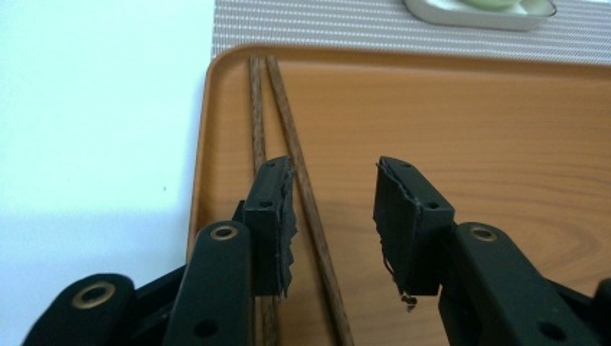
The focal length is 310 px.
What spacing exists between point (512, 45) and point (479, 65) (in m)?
0.07

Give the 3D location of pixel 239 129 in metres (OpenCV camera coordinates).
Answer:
(-0.036, -0.025, 0.177)

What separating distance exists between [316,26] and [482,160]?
155 millimetres

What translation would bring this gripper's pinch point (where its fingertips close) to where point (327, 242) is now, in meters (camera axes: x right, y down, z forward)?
(0.000, 0.025, 0.028)

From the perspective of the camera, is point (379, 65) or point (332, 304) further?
point (379, 65)

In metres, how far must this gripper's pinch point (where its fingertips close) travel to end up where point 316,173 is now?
0.05

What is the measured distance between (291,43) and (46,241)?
171 mm

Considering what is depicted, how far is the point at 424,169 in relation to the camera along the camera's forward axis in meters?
0.17

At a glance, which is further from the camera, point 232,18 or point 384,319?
point 232,18

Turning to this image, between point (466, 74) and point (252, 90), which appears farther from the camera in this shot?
point (466, 74)

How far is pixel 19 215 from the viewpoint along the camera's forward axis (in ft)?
0.45

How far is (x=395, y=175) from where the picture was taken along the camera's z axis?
0.307 feet

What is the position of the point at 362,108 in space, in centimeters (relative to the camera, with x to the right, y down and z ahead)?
(3.6, -3.9, 19.2)

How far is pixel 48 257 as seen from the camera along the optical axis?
12.9 cm

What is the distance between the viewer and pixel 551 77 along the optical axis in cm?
24.8

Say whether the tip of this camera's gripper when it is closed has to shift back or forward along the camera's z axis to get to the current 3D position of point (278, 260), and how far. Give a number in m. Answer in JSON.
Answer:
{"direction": "back", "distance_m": 0.034}

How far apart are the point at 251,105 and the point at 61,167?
0.331 ft

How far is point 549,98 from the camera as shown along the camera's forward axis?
232mm

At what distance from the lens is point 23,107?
168mm

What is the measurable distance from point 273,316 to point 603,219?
0.615 feet

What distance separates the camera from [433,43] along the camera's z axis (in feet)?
0.84

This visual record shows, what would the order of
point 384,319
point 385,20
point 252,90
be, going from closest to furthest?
point 384,319, point 252,90, point 385,20

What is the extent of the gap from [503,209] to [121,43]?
254 mm

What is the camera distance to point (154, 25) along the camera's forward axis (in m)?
0.22

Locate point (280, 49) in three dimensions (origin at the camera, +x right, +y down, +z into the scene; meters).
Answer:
(-0.016, -0.081, 0.204)

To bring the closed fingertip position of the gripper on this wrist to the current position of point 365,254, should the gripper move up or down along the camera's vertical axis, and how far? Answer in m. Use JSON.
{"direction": "down", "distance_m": 0.030}

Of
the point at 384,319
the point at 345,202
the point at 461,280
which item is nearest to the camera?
the point at 461,280
